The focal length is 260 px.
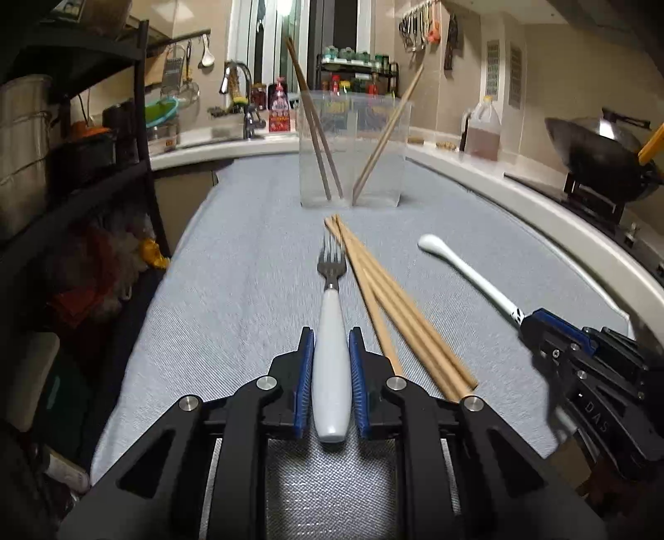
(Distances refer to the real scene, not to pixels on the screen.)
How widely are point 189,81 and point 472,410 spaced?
1.488 m

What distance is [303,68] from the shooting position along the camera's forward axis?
1041 mm

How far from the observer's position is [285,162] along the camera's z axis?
0.613 meters

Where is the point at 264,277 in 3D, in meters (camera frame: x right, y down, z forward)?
(-0.055, 0.006, 0.200)

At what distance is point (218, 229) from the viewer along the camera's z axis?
0.276 meters

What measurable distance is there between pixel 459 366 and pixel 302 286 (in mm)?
124

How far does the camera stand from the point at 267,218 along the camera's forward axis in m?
0.300

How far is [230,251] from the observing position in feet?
0.763

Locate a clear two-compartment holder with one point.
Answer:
(352, 153)

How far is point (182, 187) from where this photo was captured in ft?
2.245

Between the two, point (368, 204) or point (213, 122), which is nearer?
point (368, 204)

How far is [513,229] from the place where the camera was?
12.33 inches

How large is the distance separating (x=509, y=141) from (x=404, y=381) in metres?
1.119

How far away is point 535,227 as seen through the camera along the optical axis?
0.303m

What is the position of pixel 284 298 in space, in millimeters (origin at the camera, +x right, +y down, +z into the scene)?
(-34, 20, 180)

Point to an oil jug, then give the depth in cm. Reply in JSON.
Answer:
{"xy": [483, 128], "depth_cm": 68.1}

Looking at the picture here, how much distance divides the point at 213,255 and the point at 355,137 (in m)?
0.220

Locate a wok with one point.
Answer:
(601, 153)

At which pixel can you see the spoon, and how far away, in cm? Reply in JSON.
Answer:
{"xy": [475, 278], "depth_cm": 19.8}

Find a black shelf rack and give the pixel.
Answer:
[103,187]

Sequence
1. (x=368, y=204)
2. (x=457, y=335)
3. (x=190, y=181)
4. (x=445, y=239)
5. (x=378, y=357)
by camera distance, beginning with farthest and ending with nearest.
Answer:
(x=190, y=181) → (x=368, y=204) → (x=445, y=239) → (x=457, y=335) → (x=378, y=357)

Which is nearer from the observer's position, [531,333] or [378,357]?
[378,357]

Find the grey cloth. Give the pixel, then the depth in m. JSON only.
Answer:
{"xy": [249, 270], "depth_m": 0.208}
